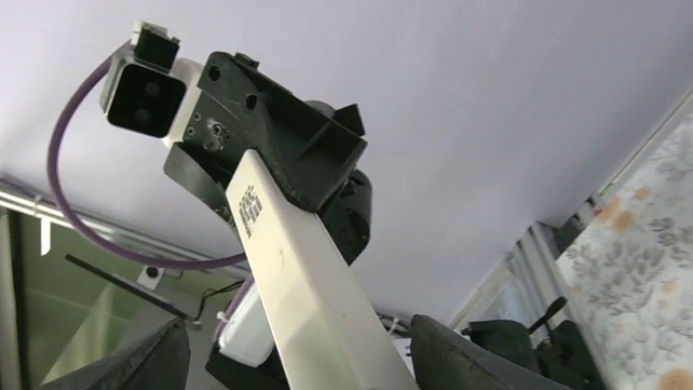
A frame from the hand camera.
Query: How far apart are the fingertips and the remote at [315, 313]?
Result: 0.008 m
